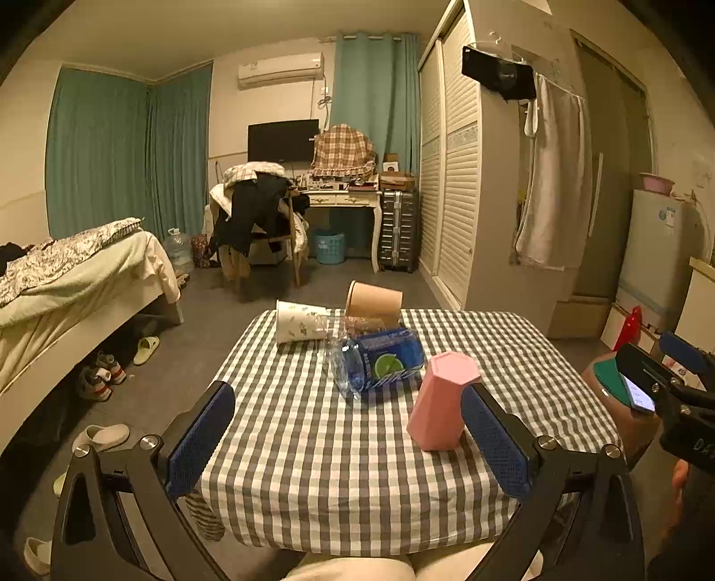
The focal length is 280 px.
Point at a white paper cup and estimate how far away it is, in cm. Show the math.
Location: (296, 321)
Opposite edges: (275, 322), (328, 324)
Apparent size = sqrt((328 - 275)^2 + (324 - 322)^2) = 53 px
Real size ≈ 8.4 cm
Depth = focal length * real size / apparent size = 280 * 8.4 / 53 = 44.4 cm
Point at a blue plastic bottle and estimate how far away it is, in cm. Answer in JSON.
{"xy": [380, 362], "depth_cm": 32.5}
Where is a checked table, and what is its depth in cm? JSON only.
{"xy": [312, 447], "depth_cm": 26.5}
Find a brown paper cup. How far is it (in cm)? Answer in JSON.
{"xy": [373, 304], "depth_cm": 44.2}
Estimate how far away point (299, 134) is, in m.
2.27
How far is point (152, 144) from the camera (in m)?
2.35
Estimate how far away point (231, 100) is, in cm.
216.8
